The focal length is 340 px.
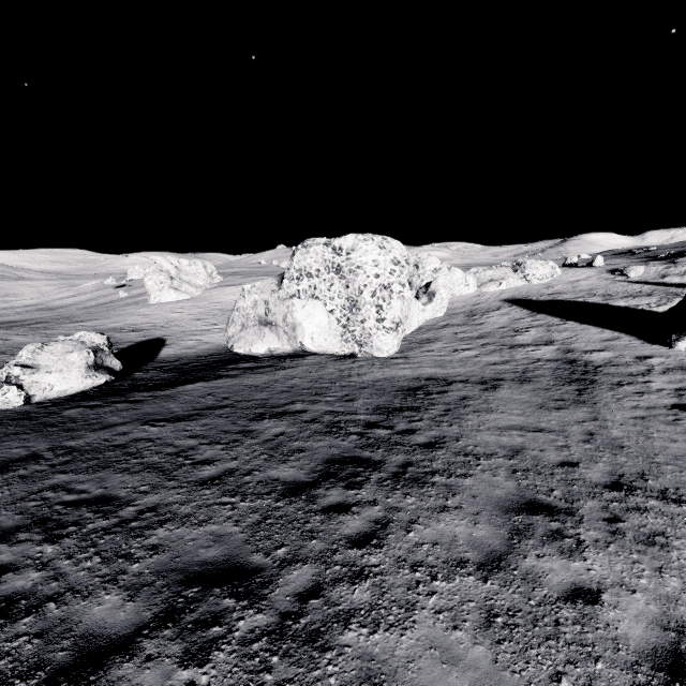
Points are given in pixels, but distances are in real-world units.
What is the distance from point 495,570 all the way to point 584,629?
1.20 meters

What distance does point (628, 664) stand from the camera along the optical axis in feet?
13.4

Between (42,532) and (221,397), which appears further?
(221,397)

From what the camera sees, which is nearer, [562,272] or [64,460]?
[64,460]

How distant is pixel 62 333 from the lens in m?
38.6

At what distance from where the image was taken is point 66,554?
595cm

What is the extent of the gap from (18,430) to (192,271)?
201 ft

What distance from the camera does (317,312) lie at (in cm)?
1964

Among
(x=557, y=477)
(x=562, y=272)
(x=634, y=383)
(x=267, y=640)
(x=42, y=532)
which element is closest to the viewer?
(x=267, y=640)

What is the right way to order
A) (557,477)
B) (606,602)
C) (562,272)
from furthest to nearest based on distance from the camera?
(562,272) > (557,477) > (606,602)

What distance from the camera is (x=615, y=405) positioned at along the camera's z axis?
12062 millimetres

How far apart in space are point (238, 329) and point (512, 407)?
1854 cm

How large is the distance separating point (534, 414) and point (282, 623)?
33.1 ft

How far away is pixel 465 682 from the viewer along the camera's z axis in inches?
154

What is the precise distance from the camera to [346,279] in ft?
63.5

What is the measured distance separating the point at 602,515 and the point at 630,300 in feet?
89.7

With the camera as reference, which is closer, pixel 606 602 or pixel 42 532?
pixel 606 602

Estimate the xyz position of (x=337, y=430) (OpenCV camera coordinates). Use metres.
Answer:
(-0.19, 2.77, 10.86)

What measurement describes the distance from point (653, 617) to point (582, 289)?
33.9 metres

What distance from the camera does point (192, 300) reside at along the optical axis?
56.3 metres

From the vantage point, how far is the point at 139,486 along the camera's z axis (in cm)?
804

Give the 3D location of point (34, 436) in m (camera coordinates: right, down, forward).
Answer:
(-10.05, 3.06, 11.19)

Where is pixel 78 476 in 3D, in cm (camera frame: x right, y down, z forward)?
(-658, 333, 855)
